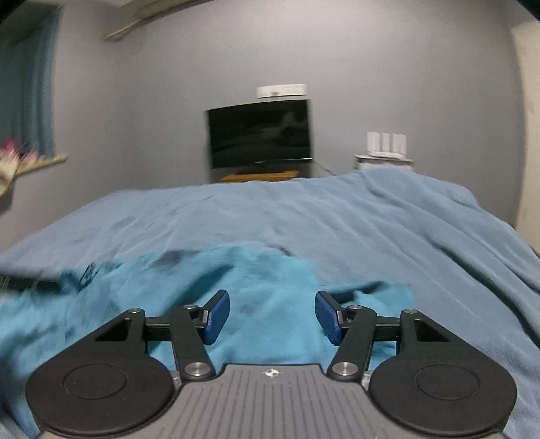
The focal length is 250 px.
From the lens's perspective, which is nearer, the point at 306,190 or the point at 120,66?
the point at 306,190

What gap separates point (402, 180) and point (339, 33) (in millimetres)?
1708

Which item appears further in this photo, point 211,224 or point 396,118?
point 396,118

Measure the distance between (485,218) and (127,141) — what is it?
2.989 m

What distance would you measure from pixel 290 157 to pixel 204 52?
134.5cm

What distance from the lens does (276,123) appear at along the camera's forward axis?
1.808 metres

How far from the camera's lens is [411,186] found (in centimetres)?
70.6

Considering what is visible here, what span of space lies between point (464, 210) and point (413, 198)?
164mm

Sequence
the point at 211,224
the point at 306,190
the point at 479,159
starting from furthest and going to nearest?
the point at 479,159 → the point at 306,190 → the point at 211,224

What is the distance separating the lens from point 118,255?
0.508m

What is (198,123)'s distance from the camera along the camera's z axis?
2111 mm

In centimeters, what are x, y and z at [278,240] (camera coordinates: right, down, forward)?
(1.0, 0.7, 51.8)

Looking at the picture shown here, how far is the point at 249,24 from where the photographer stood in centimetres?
168.3

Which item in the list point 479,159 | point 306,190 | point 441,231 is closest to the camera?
point 441,231

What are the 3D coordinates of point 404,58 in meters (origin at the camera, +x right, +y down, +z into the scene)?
(1.088, -1.476, 1.516)

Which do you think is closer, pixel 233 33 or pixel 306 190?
pixel 306 190

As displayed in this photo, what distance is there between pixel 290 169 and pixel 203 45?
1.489 m

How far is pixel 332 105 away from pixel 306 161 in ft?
1.745

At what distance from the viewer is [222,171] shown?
2.211m

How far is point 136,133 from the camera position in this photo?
227.5 centimetres

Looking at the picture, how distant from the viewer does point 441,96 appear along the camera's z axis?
1549 mm

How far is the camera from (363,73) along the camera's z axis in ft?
5.441

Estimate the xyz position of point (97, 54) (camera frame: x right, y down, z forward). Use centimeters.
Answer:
(-196.9, -203.7, 176.7)
